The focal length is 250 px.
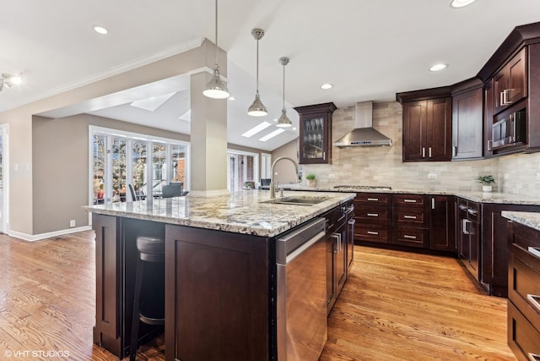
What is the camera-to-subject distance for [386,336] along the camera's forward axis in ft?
5.63

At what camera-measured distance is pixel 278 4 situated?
197cm

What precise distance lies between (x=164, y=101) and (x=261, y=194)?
3.74 m

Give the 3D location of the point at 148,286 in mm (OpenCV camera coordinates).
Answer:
(-823, 717, 1668)

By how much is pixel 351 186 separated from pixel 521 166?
2.23 m

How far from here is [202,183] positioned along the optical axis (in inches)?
96.3

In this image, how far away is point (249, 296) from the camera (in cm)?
107

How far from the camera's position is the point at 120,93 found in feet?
10.1

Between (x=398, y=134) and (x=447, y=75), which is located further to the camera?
(x=398, y=134)

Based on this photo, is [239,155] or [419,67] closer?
[419,67]

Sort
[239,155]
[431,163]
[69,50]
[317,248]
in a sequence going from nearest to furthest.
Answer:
[317,248]
[69,50]
[431,163]
[239,155]

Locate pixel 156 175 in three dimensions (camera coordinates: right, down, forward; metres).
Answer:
(-3.04, -0.14, 6.56)

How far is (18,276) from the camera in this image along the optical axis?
8.87 ft

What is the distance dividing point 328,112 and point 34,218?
18.0 ft

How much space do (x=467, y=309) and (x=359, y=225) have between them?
1868 millimetres

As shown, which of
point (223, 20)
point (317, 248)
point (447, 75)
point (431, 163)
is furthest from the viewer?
point (431, 163)

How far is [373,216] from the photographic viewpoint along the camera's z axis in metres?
3.77

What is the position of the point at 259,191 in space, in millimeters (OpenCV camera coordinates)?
(-135, 141, 3146)

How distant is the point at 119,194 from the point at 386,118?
232 inches

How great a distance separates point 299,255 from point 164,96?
4.94 m

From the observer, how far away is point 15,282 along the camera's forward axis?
2.55m

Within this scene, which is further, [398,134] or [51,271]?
[398,134]

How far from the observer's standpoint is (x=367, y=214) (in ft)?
12.5
